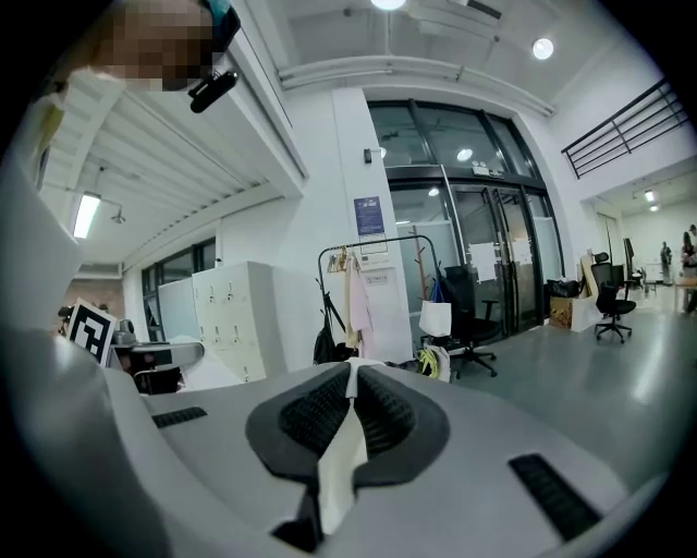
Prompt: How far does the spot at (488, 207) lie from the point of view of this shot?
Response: ~2.11 meters.

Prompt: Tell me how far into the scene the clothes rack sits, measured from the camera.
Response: ~1.23 meters.

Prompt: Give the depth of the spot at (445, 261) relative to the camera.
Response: ~2.16 meters.

